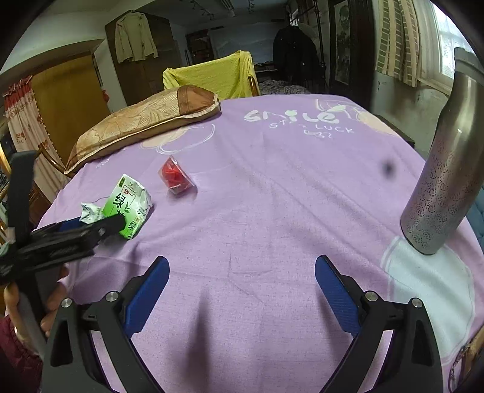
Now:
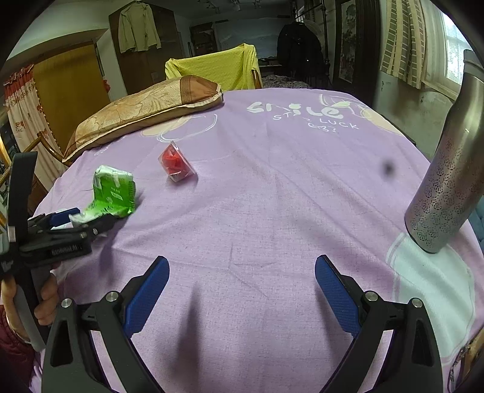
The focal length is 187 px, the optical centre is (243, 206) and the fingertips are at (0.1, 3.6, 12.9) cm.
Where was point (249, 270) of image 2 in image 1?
[247, 278]
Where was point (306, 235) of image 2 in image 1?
[301, 243]
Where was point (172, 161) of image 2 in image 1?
[171, 175]
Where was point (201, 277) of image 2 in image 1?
[202, 286]
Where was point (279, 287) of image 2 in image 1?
[275, 294]
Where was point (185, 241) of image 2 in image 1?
[186, 252]
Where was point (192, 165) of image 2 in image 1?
[191, 178]
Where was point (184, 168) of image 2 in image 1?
[183, 181]
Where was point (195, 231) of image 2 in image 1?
[196, 242]
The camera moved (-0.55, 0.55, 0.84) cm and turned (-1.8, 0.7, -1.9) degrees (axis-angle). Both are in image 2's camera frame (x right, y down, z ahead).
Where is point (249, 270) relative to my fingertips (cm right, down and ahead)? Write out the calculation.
In image 1: (247, 278)
Lens distortion: small
Without the rotation = (247, 278) rotated by (1.8, -0.7, 1.9) degrees = (242, 271)
Disparity in x = 242 - 249 = -7 px, too small to triangulate
Depth ~ 14.6 cm
Right of the camera ~ 0.5 cm
Down from the camera ~ 5.2 cm
From the fingertips = (right, down, depth) - fingertips = (0.5, 5.2, 14.6) - (0.1, 3.6, 12.9) = (0.4, 1.6, 1.7) cm
Between the fingers? no
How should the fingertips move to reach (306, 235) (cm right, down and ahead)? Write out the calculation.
In image 1: (301, 243)
Lens distortion: small
Without the rotation = (301, 243) rotated by (1.8, -0.7, 1.9) degrees = (297, 239)
Disparity in x = 297 - 306 = -9 px, too small to triangulate
Depth ~ 16.1 cm
Right of the camera ~ 5.7 cm
Down from the camera ~ 2.7 cm
From the fingertips = (right, down, depth) - fingertips = (5.7, 2.7, 16.1) - (0.1, 3.6, 12.9) = (5.6, -0.9, 3.2) cm
Between the fingers? no
